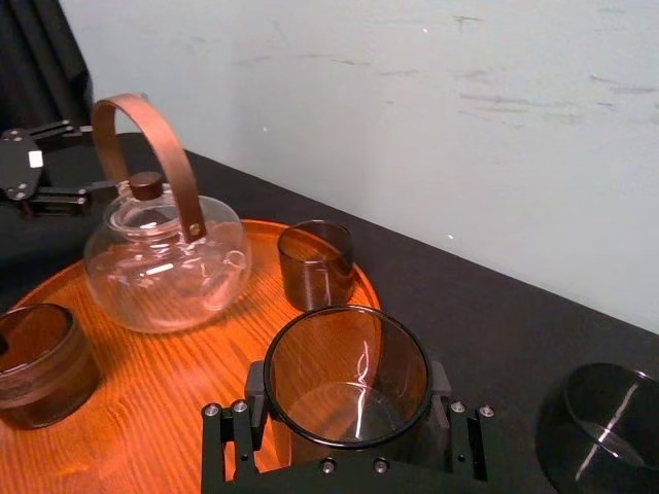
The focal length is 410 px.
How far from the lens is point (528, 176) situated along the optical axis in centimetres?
36.6

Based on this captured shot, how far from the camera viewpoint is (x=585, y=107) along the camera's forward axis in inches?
12.41

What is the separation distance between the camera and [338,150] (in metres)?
0.506

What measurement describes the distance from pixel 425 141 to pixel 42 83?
941 mm

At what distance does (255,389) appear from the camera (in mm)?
160

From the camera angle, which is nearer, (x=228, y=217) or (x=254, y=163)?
(x=228, y=217)

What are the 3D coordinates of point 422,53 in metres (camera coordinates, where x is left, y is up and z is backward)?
(-0.086, 0.190, -0.381)

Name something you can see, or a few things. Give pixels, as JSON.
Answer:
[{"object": "glass", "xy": [346, 377]}]

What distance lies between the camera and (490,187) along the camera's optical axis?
1.297 feet

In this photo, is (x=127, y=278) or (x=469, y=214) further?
(x=469, y=214)

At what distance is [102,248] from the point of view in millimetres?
332

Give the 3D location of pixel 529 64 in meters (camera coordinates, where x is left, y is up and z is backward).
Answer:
(-0.161, 0.154, -0.327)

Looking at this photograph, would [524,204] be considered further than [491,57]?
Yes

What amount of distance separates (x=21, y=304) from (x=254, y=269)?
216 mm

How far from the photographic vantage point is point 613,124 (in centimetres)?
30.8

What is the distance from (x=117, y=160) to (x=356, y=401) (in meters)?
0.308

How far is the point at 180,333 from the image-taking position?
0.352 m

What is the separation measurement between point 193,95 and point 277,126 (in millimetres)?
204
